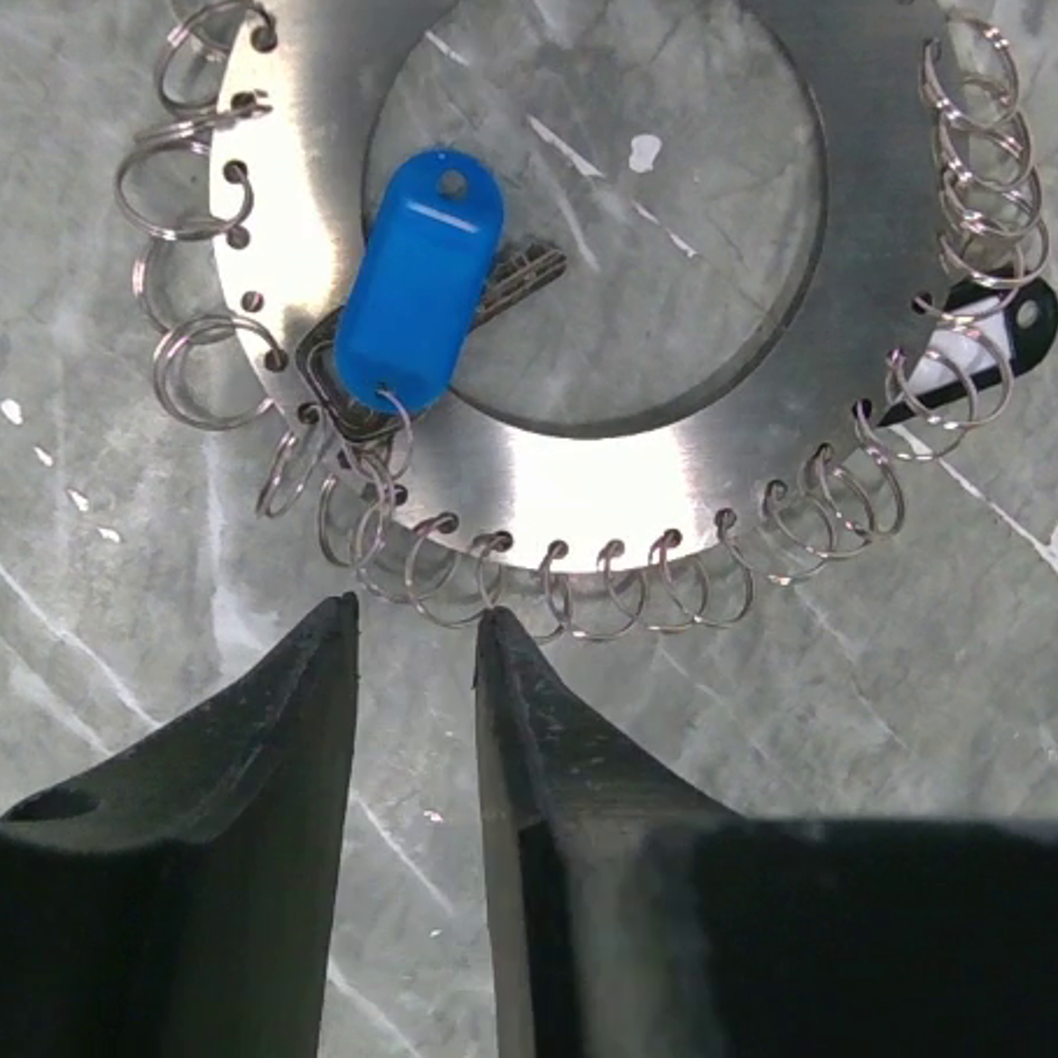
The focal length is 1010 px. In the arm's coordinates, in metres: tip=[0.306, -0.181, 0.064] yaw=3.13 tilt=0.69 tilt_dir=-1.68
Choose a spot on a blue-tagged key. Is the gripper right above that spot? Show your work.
Blue-tagged key: pixel (436, 229)
Spot straight below the gripper: (406, 536)
Offset right in the picture ~ 0.004 m
Offset up in the picture ~ 0.059 m
Picture right, in the arm's axes = (cos(yaw), sin(yaw)) = (cos(3.13), sin(3.13)) = (-1.000, 0.012)
Picture up, in the arm's axes = (-sin(yaw), cos(yaw)) = (-0.012, -1.000)
Move = offset right * picture right + offset up * picture up = 0.004 * (-1.000, 0.012) + 0.059 * (-0.012, -1.000) = (-0.005, -0.059) m
Target = tip + move = (0.306, -0.181) + (-0.005, -0.059) = (0.301, -0.240) m
Distance to move = sqrt((-0.005)**2 + (-0.059)**2) = 0.059 m
Lined up (within 0.02 m)? 0.059 >= 0.02, so no
